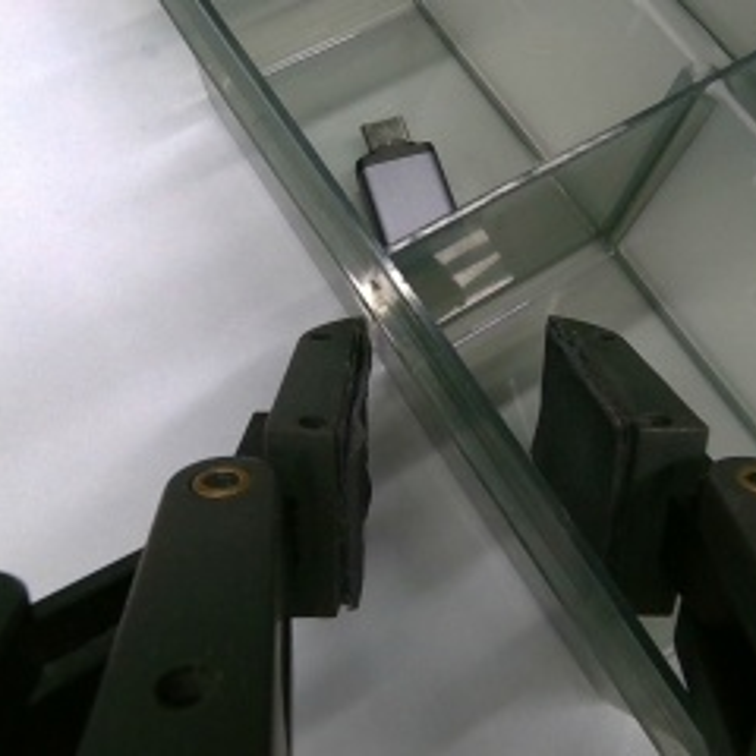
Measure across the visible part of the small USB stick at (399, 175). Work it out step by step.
Real size ≈ 1.4 cm
Endpoints: (363, 189), (440, 161)
Size in the image = √((440 − 363)² + (189 − 161)²) = 82 px
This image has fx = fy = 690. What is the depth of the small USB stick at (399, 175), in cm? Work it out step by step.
Distance from the camera = focal length × real size / size in the image = 690 × 1.4 / 82 = 11.8 cm
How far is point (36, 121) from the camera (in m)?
0.126
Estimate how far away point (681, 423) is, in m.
0.071
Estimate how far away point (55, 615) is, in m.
0.061
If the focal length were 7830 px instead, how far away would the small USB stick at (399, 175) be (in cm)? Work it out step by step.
Distance from the camera = focal length × real size / size in the image = 7830 × 1.4 / 82 = 133.7 cm
